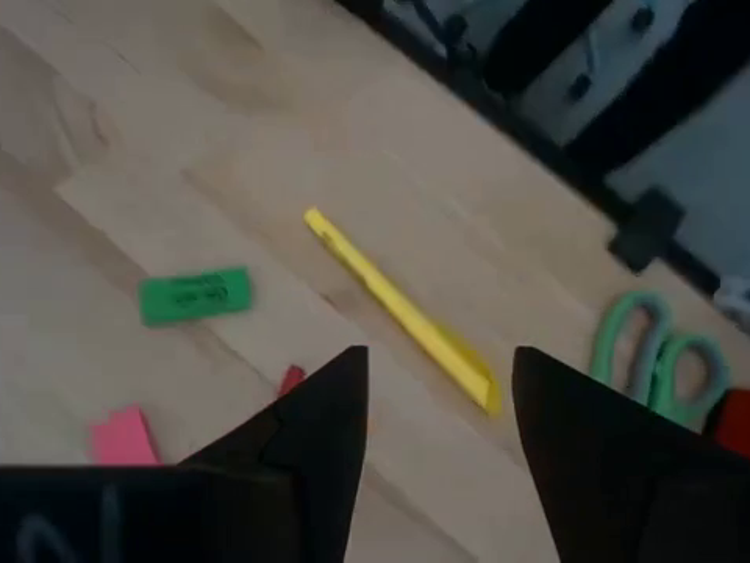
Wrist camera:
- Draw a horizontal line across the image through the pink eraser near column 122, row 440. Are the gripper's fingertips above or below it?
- above
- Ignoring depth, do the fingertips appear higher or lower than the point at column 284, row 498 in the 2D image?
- higher
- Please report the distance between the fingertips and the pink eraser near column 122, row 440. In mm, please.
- approximately 167 mm
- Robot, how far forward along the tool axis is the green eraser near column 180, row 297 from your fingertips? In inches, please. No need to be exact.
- approximately 5 in
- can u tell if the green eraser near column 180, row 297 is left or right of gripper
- left
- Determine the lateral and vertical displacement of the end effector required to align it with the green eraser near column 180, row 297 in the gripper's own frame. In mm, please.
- left by 114 mm, down by 29 mm
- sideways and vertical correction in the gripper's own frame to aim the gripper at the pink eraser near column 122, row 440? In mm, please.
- left by 127 mm, down by 76 mm
